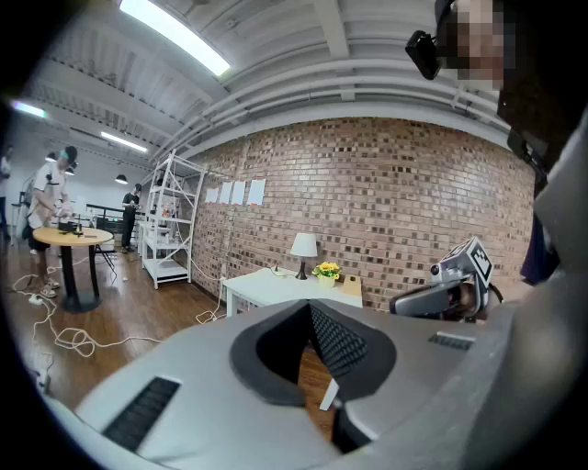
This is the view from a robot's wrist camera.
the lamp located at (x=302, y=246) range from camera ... 1.009 m
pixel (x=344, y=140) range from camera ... 1.157 m
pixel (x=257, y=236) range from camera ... 1.407 m
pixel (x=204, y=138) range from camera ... 2.139 m
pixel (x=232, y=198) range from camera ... 1.591 m
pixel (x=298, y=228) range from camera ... 1.254 m
